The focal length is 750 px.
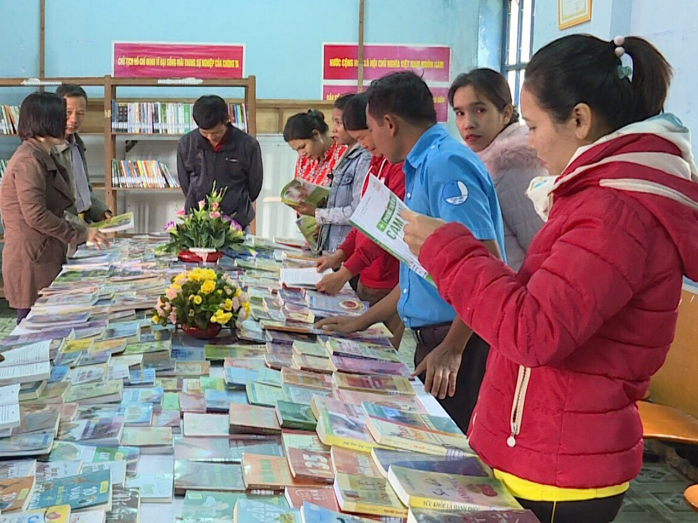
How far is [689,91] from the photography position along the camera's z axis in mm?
3357

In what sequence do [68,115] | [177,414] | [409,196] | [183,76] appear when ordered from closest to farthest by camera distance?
[177,414] → [409,196] → [68,115] → [183,76]

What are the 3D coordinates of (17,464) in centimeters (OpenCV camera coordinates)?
(-63, 38, 142)

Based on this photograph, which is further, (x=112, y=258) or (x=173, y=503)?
(x=112, y=258)

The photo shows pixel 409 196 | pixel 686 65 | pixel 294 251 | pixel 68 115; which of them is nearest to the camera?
pixel 409 196

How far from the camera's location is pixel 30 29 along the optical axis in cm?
654

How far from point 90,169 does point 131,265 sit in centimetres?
349

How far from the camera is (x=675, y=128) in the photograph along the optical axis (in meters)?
1.15

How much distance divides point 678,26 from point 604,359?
277cm

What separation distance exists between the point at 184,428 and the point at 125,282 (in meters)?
1.67

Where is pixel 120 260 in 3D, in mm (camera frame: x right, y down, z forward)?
(-1137, -6, 3733)

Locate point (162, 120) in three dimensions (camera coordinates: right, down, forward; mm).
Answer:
(-1565, -1188, 6295)

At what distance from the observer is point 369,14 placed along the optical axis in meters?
6.80

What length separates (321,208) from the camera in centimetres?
404

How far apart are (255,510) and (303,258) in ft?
9.00

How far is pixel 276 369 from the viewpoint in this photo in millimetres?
2057

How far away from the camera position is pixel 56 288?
300 cm

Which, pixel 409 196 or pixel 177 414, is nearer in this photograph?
pixel 177 414

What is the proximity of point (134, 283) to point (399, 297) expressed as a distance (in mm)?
1335

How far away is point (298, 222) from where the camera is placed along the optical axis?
461 cm

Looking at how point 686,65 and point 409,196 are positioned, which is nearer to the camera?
point 409,196

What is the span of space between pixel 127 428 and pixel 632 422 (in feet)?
3.38

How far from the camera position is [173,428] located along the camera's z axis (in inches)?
64.8
